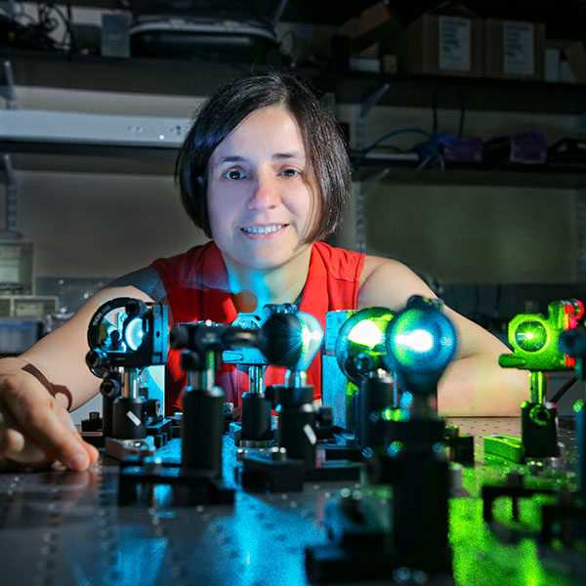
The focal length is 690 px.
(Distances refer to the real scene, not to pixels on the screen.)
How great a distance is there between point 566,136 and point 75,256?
236 cm

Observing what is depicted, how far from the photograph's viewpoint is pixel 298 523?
59 cm

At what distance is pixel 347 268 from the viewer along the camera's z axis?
5.55 feet

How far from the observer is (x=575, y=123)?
3.35 metres

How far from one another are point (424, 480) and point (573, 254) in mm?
3193

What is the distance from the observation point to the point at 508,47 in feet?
9.45

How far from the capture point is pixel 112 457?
0.89 m

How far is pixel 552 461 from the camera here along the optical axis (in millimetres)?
806

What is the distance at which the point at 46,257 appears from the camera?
291 centimetres

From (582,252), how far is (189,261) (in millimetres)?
2382

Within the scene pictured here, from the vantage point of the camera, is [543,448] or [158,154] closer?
[543,448]

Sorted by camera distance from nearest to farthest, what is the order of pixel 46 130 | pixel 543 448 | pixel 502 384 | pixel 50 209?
pixel 543 448 < pixel 502 384 < pixel 46 130 < pixel 50 209

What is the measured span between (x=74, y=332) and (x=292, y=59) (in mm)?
1852

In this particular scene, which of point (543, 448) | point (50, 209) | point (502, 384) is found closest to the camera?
point (543, 448)

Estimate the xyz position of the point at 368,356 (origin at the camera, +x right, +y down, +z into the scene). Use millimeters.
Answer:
(96, 81, 875)

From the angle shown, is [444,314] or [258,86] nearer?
[444,314]

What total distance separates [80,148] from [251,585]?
2.25 metres

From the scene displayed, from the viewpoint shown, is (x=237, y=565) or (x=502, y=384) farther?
(x=502, y=384)

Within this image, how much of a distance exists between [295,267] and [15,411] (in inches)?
35.6

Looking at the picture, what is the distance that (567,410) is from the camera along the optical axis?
238cm

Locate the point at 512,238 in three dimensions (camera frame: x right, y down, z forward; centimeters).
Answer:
(106, -26, 332)

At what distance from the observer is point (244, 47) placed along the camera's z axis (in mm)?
2594

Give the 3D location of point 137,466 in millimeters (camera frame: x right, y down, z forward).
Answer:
(-168, 187, 744)
